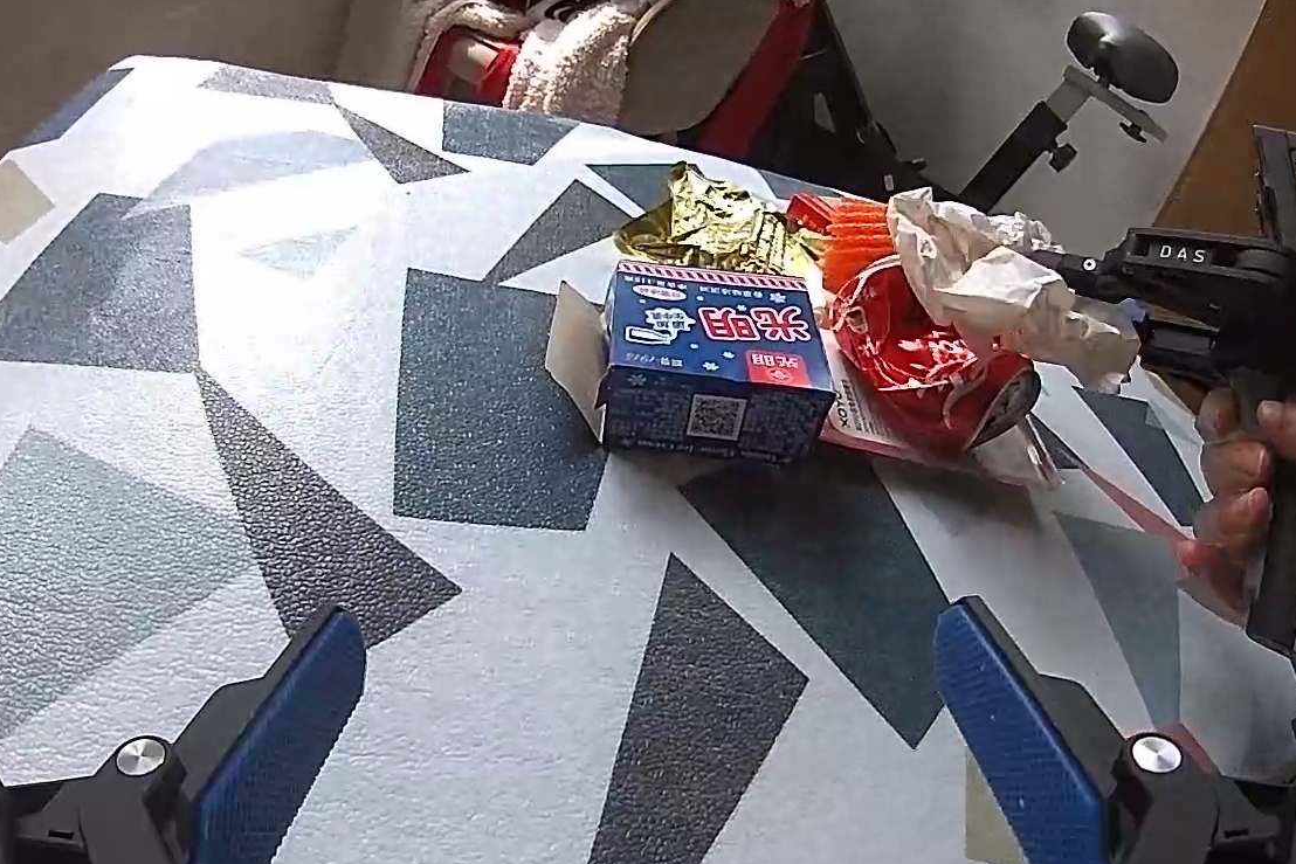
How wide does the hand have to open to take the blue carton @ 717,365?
0.082 m
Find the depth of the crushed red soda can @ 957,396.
0.292 m
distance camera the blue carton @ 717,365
0.254 m
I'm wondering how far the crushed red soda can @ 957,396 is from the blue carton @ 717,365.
0.116 m
